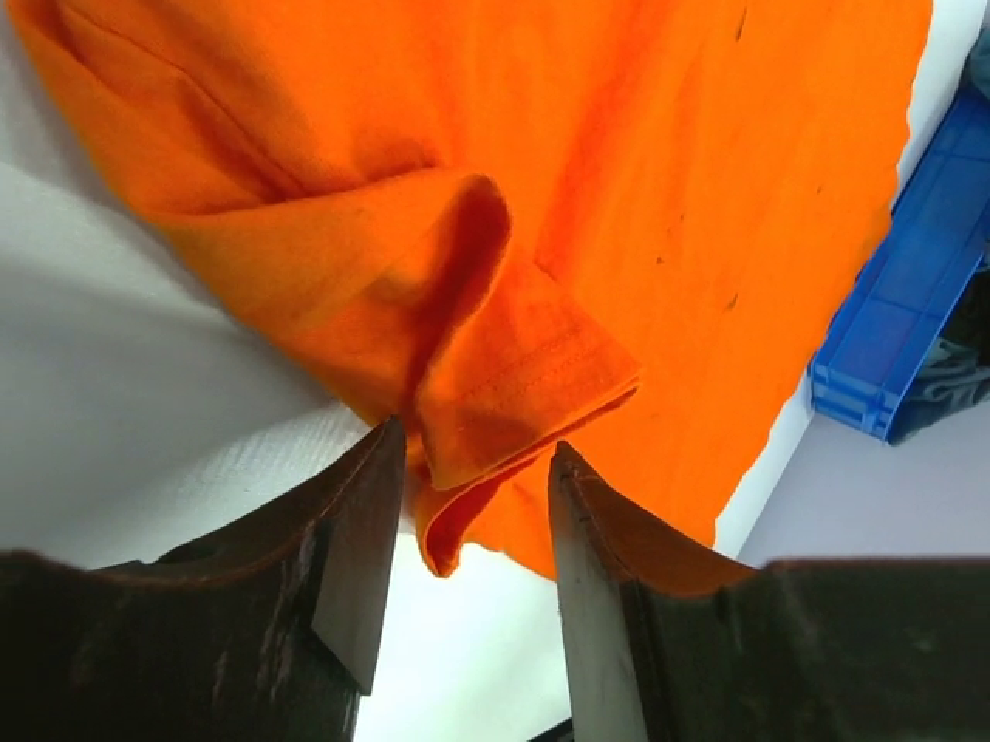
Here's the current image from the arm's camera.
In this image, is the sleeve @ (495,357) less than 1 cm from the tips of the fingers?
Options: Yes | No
No
